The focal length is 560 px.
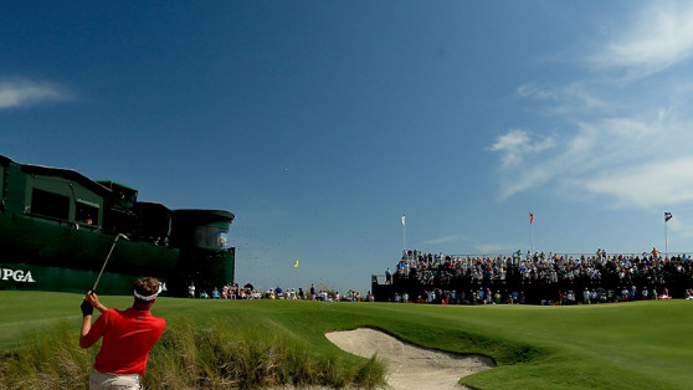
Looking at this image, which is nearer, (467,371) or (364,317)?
(467,371)

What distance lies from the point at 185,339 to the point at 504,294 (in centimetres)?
3070

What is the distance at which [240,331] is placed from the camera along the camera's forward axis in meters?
12.0

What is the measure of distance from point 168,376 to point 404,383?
5.21 meters

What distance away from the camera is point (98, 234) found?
32.7m

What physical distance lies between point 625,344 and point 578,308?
1003 centimetres

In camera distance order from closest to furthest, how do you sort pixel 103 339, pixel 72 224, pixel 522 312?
pixel 103 339, pixel 522 312, pixel 72 224

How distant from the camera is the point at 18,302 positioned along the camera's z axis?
21782 millimetres

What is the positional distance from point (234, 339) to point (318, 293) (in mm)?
30931

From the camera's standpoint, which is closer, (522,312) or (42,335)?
(42,335)

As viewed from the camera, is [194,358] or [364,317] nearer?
[194,358]

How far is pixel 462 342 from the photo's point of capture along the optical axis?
16.0 m

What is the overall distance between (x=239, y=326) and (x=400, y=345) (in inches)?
212

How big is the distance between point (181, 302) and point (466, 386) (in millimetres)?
12859

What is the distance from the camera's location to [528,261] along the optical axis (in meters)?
41.2

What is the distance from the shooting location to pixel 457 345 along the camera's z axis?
15790mm

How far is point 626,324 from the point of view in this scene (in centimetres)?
1915

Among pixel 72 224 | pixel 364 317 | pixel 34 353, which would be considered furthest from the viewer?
pixel 72 224

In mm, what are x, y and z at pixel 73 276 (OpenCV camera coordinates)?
(-13700, 4259, 31489)

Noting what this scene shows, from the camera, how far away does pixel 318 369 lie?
36.9 feet

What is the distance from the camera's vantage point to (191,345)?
10.7 metres

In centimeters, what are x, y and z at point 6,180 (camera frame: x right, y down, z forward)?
(-1455, -55, 2753)

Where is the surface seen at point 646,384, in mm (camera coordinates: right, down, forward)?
(5584, 3529, 9561)
